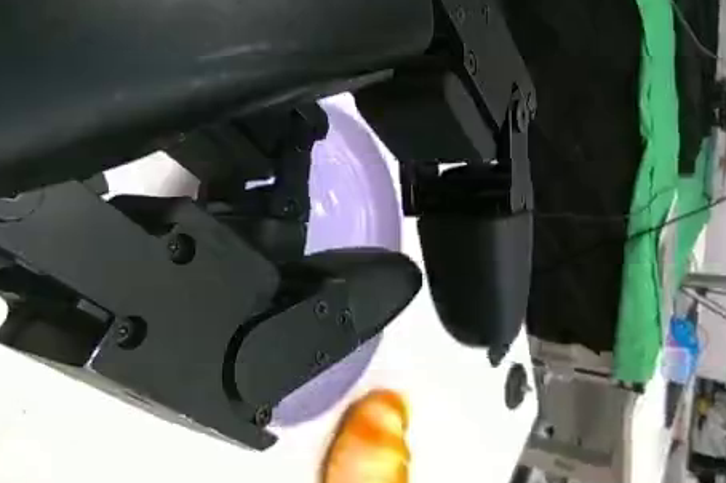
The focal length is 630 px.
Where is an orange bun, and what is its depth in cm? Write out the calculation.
Location: (366, 464)
Opposite edges: (322, 462), (410, 462)
Size in the image = 410 - 322 = 88 px
Actual size: about 6.1 cm
Distance from the camera = focal length * actual size / size in the image = 630 * 6.1 / 88 = 43.7 cm
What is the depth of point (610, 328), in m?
1.072
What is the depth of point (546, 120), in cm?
98.1
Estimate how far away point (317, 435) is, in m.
0.429
